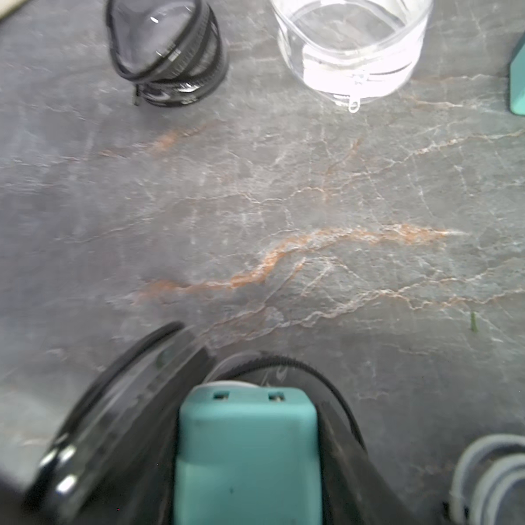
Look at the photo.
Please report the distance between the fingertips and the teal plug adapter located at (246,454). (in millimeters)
18 mm
